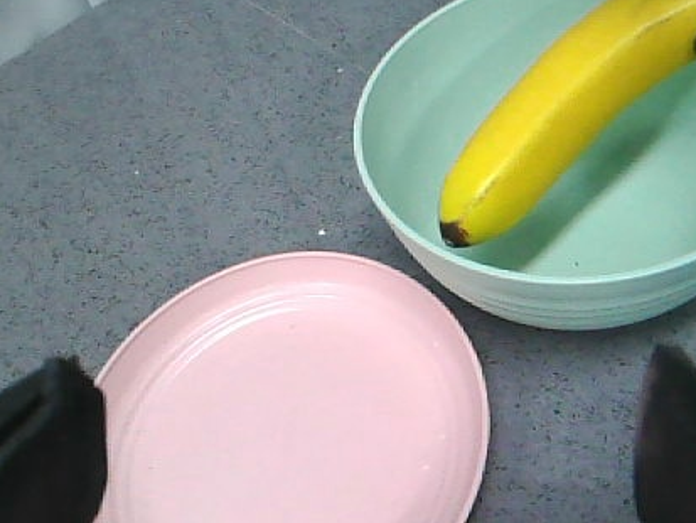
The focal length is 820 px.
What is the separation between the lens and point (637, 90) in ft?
1.10

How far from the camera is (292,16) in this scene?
618mm

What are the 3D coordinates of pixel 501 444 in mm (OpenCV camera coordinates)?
(70, 83, 374)

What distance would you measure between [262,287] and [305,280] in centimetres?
2.4

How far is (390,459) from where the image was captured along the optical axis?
37.8 cm

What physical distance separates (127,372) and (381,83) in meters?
0.19

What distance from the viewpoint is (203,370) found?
430 millimetres

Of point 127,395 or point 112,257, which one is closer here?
point 127,395

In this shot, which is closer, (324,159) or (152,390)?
(152,390)

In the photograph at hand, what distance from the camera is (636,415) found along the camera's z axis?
373 mm

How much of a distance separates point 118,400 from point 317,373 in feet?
0.33

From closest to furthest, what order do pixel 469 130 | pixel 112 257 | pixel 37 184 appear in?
1. pixel 469 130
2. pixel 112 257
3. pixel 37 184

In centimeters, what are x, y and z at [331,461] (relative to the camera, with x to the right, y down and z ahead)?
(-0.8, 9.2, 38.5)

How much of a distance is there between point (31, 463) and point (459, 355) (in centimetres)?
31.0

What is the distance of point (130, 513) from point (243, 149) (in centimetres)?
24.2

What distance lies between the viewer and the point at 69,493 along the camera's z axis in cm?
9.5

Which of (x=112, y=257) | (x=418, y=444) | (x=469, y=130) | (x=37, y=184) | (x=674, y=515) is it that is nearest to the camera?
(x=674, y=515)

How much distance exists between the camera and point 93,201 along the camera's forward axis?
54.1 cm

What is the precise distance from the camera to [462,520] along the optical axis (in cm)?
33.0

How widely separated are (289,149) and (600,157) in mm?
196

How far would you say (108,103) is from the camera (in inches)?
23.70

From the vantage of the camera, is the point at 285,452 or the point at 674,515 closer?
the point at 674,515

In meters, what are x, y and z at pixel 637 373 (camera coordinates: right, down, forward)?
(0.134, 0.052, 0.377)
